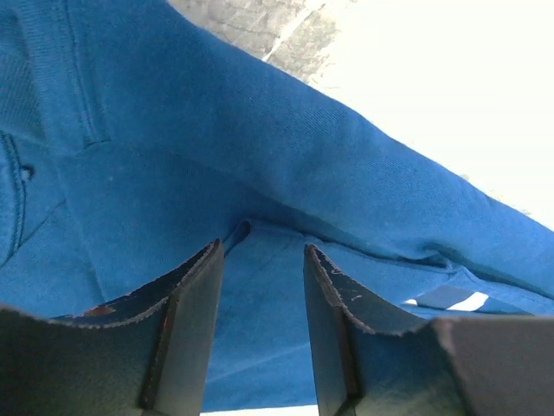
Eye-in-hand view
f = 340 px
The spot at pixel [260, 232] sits 16.3 cm from the camera.
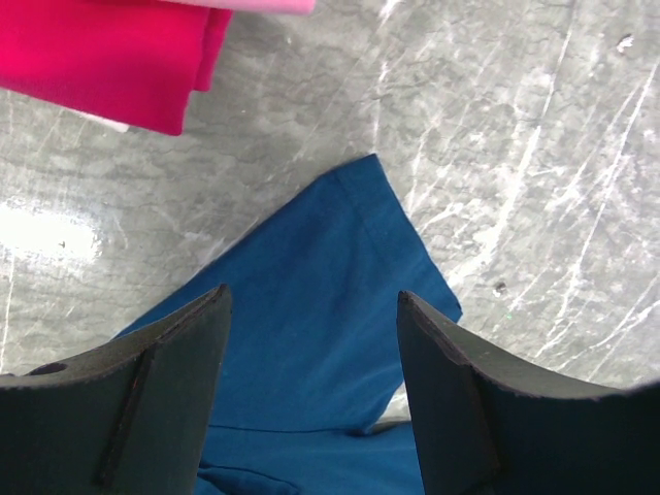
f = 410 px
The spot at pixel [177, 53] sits 11.9 cm from the camera.
